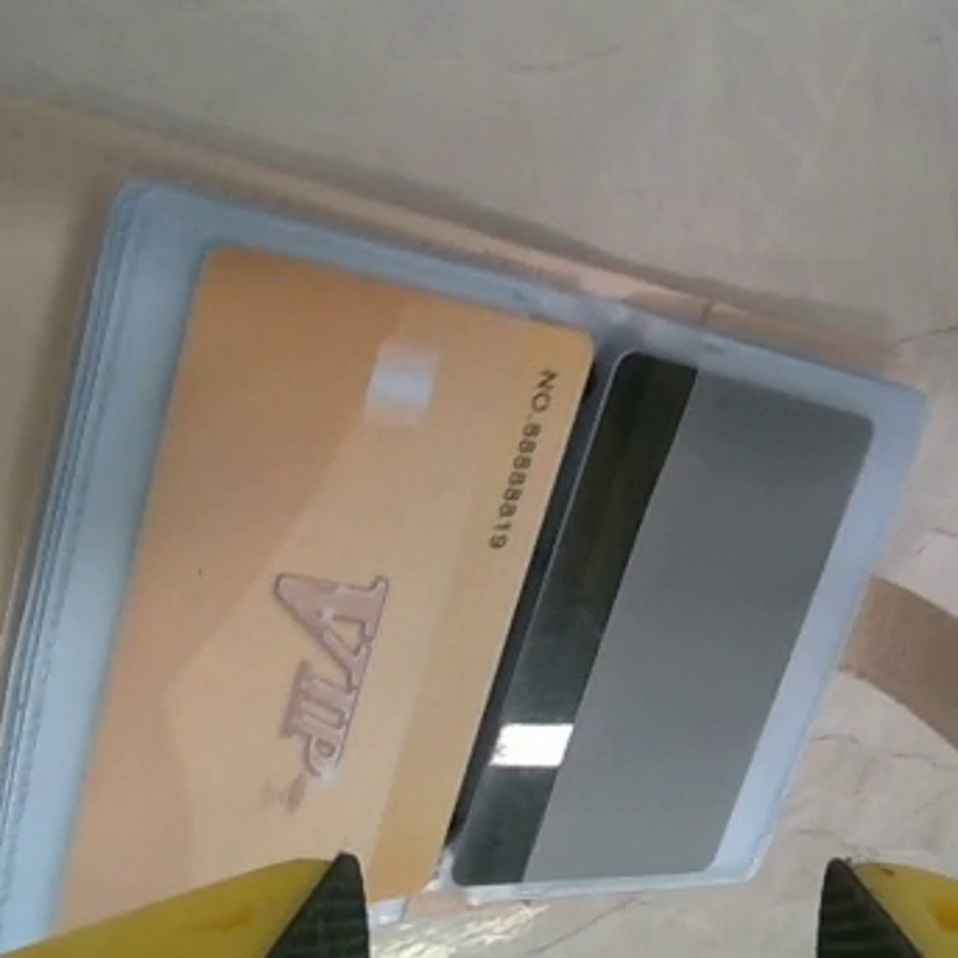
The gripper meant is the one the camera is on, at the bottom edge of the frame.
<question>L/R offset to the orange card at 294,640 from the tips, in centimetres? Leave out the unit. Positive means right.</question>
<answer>-3.6</answer>
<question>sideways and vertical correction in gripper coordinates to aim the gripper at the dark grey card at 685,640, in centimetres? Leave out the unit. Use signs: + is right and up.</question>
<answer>[+1.6, -2.7]</answer>
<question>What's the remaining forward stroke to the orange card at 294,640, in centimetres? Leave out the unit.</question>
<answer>4.4</answer>
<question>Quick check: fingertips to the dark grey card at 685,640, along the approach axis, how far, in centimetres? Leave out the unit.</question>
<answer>8.4</answer>
